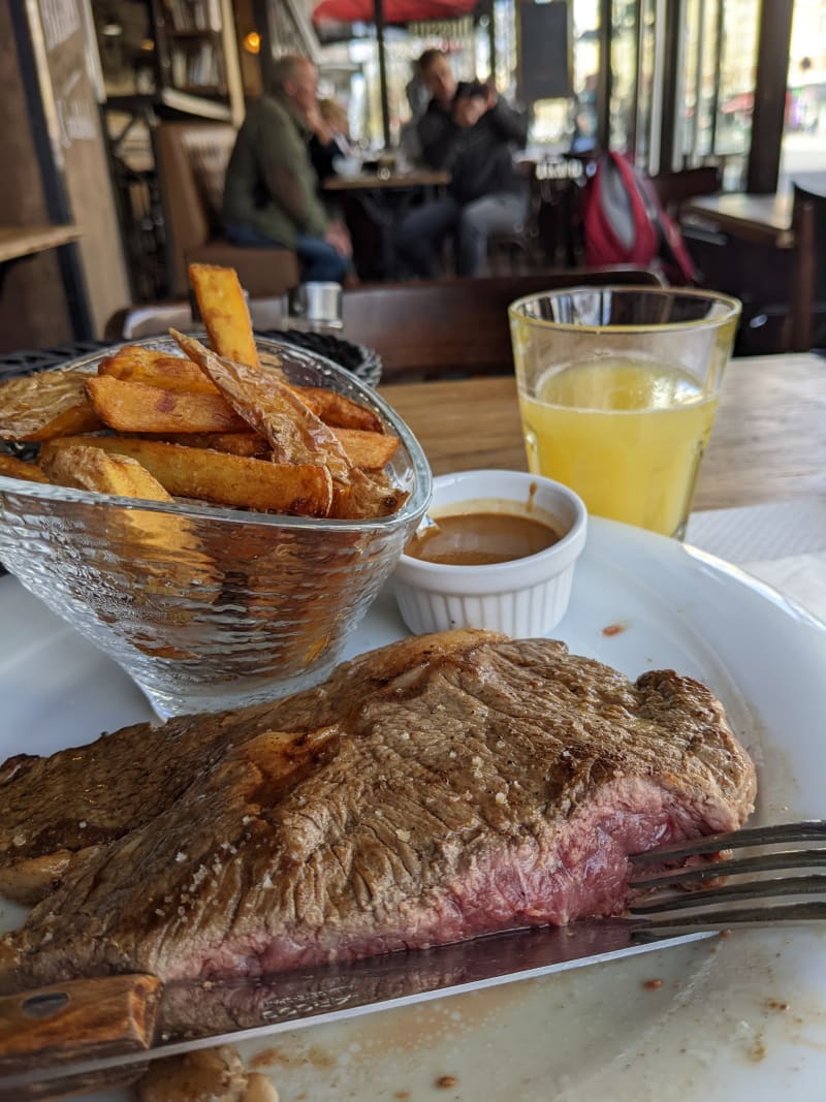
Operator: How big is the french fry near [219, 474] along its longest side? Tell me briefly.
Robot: About 7.8 centimetres.
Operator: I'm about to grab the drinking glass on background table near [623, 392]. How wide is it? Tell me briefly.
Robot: It measures about 8.9 centimetres.
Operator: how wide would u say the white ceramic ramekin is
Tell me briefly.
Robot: Looks like 6.8 centimetres.
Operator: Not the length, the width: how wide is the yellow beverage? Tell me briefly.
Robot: Approximately 7.2 centimetres.
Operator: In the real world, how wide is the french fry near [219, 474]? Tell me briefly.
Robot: 1.4 centimetres or so.
